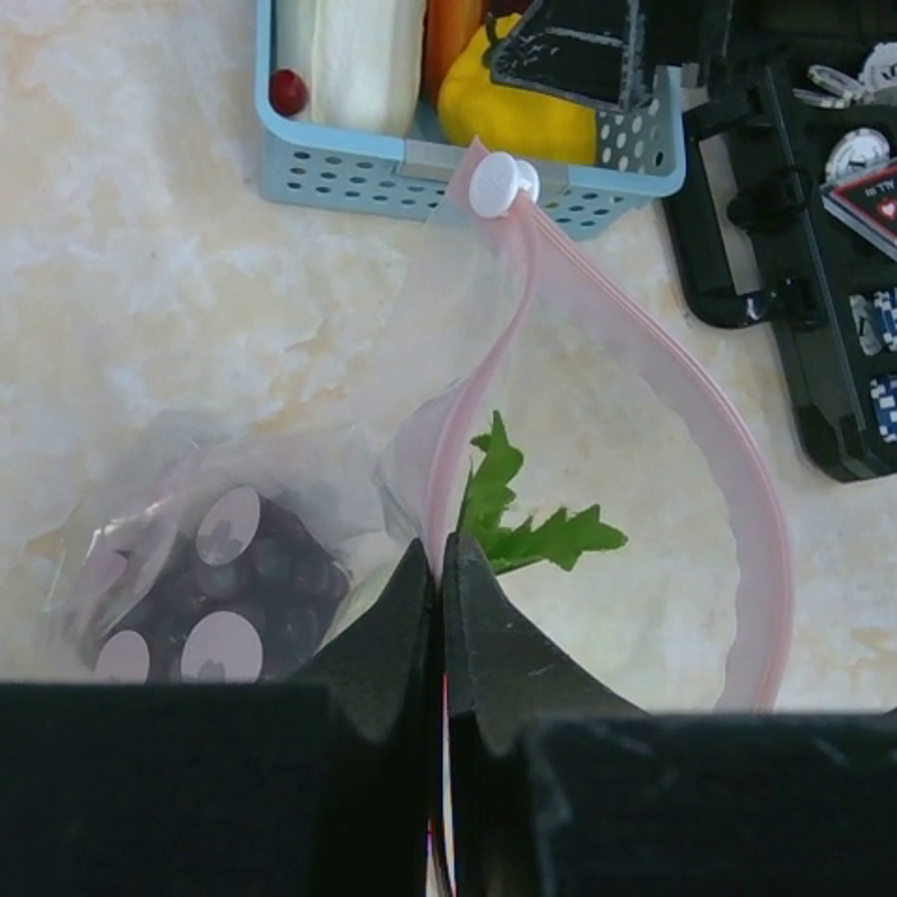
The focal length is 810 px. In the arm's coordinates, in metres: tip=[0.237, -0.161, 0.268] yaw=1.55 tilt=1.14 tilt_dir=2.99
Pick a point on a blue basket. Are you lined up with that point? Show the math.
Blue basket: pixel (341, 169)
Going straight down, the gripper lands at: (292, 616)
Offset right in the picture ≈ 0.005 m
Offset up in the picture ≈ 0.204 m
Picture right, in the arm's axes = (cos(yaw), sin(yaw)) = (cos(1.55), sin(1.55)) = (0.021, 1.000)
Picture up, in the arm's axes = (-sin(yaw), cos(yaw)) = (-1.000, 0.021)
Move = offset right · picture right + offset up · picture up = 0.005 · (0.021, 1.000) + 0.204 · (-1.000, 0.021) = (-0.204, 0.009) m
Goal = tip + move = (0.237, -0.161) + (-0.204, 0.009) = (0.033, -0.152) m
Distance to move = √((-0.204)² + 0.009²) = 0.204 m
Lined up (within 0.02 m)? 0.204 ≥ 0.02, so no
